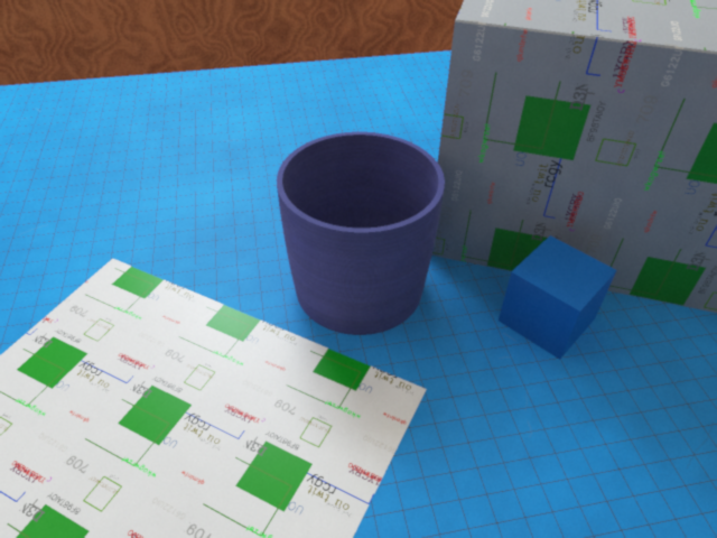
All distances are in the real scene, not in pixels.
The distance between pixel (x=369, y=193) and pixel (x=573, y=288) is 0.127 metres.
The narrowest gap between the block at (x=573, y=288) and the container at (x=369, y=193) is 0.042 metres.
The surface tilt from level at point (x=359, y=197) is 87 deg.
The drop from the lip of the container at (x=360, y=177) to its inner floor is 0.075 metres.
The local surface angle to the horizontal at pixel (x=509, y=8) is 0 deg.
